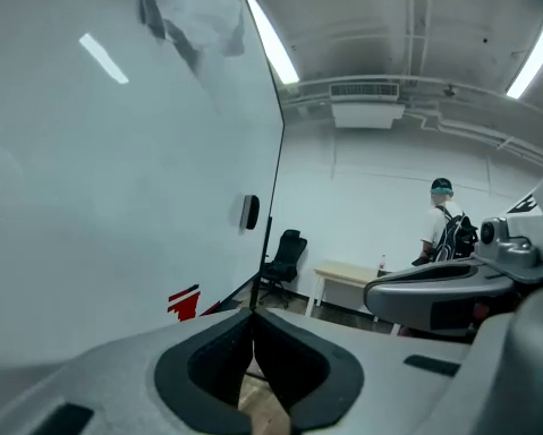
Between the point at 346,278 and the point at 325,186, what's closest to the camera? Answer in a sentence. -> The point at 346,278 is closest.
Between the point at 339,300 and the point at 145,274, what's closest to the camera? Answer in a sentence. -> The point at 145,274 is closest.
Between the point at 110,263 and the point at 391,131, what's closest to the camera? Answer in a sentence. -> The point at 110,263 is closest.
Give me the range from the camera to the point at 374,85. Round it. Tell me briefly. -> Estimated at 166 centimeters.
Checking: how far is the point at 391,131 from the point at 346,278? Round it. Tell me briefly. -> Roughly 233 centimeters in a straight line.
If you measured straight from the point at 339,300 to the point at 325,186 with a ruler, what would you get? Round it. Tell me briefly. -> About 174 centimeters apart.
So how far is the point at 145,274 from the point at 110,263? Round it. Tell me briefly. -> 6 centimeters
